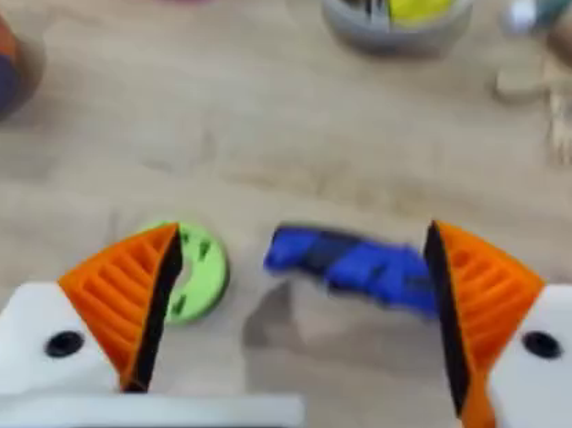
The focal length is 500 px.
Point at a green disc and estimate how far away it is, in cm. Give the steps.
Position in the image: (195, 296)
Opposite edges: (195, 318), (203, 229)
Size in the image = sqrt((203 - 195)**2 + (318 - 229)**2) = 89 px
True size ~ 7.3 cm
Distance = focal length * true size / size in the image = 500 * 7.3 / 89 = 41.0 cm
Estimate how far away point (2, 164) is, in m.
0.463
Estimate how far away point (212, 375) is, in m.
0.408
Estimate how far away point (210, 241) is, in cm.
41.9
